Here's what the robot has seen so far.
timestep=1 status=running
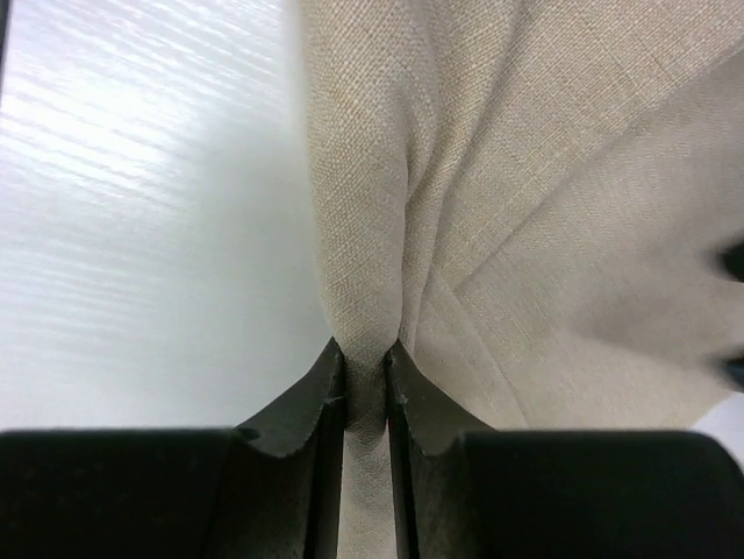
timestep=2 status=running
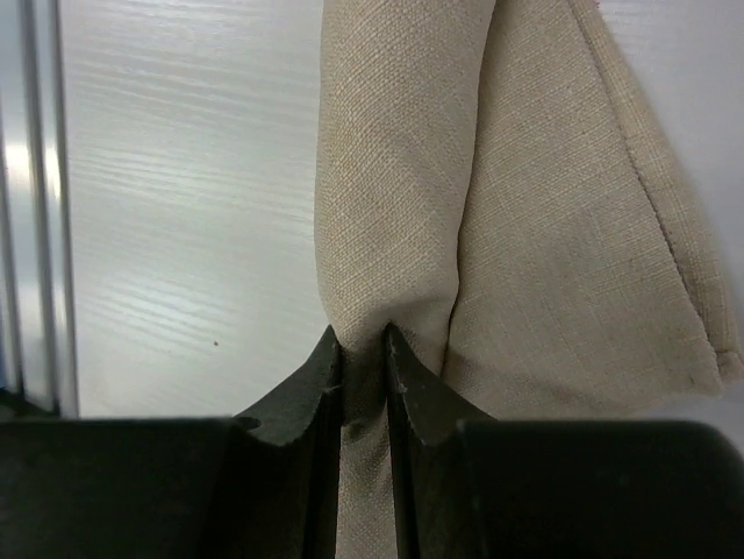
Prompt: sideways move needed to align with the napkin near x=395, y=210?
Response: 0.9 cm to the right, approximately.

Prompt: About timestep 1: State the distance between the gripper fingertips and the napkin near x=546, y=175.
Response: 7.9 cm.

